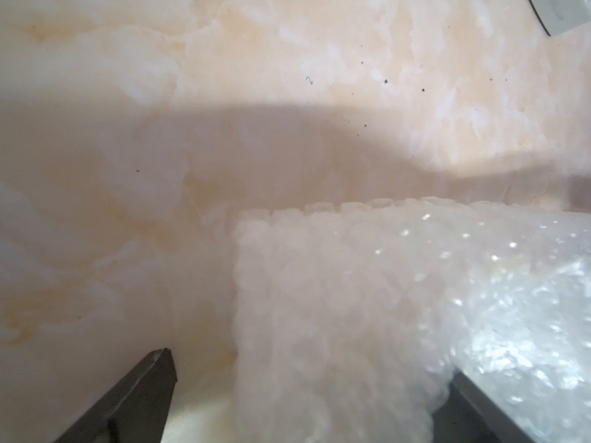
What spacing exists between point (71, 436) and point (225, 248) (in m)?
0.06

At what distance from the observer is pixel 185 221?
9.9 cm

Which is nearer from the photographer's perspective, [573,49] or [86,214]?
[86,214]

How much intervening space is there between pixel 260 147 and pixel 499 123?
0.535ft

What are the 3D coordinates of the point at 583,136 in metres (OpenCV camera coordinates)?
(0.237, -0.066, 0.249)

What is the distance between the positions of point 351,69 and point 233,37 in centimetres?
5.3

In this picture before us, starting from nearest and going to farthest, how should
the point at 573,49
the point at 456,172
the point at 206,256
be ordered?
1. the point at 206,256
2. the point at 456,172
3. the point at 573,49

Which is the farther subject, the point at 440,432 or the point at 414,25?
the point at 414,25

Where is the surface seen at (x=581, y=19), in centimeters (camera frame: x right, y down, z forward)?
(19.1, -12.7, 19.8)

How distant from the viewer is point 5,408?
8.0cm

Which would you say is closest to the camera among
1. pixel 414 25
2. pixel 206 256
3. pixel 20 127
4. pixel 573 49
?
pixel 20 127

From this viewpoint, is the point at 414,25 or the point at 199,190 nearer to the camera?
the point at 199,190

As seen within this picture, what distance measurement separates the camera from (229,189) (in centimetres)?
10.6

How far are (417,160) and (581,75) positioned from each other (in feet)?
0.69

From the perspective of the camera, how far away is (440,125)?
16.0cm

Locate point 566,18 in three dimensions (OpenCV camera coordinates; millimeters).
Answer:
(183, -129, 200)

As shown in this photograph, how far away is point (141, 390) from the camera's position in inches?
3.10

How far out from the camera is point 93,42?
0.08 meters

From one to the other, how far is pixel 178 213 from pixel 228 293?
0.105 ft

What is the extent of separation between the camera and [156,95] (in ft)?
0.30

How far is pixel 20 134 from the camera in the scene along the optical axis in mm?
77

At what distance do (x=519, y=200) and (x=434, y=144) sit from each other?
0.300 feet

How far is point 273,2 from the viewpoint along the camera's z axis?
0.356ft
